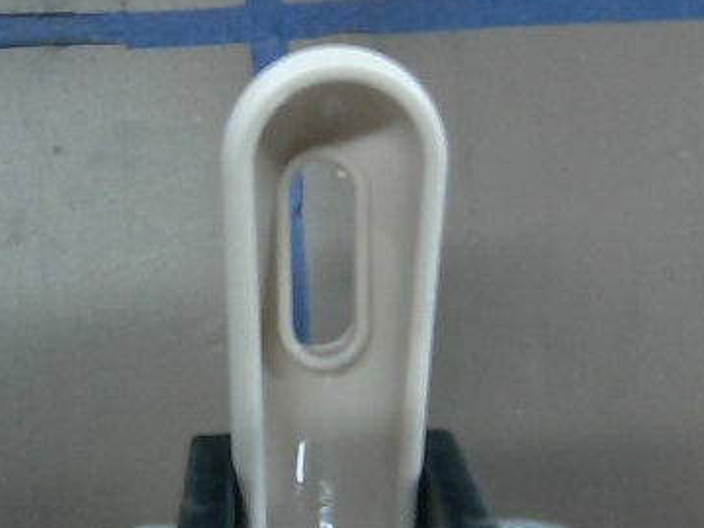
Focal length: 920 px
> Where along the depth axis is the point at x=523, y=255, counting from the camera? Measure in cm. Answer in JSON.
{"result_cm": 24.6}
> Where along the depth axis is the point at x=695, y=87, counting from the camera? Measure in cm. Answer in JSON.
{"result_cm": 25.3}
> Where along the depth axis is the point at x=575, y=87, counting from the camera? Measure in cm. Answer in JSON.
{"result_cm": 24.9}
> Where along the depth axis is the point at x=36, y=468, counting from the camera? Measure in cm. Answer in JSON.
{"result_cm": 22.9}
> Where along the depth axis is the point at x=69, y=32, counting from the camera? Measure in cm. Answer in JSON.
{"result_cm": 23.4}
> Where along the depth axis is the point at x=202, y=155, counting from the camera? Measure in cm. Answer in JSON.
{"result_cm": 23.7}
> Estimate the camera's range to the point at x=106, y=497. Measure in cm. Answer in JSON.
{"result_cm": 23.1}
